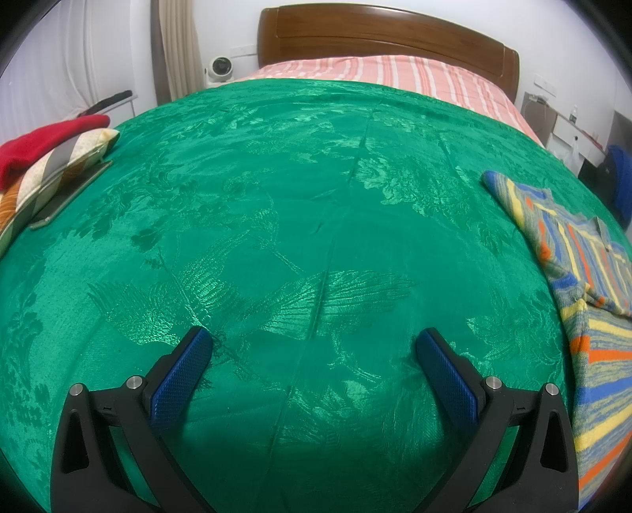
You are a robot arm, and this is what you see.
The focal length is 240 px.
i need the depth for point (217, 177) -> Approximately 0.175 metres.
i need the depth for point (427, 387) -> Approximately 0.075 metres.
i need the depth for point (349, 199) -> Approximately 0.156 metres.
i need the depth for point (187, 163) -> Approximately 0.197 metres.
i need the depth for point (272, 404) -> Approximately 0.072 metres.
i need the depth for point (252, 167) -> Approximately 0.187 metres.
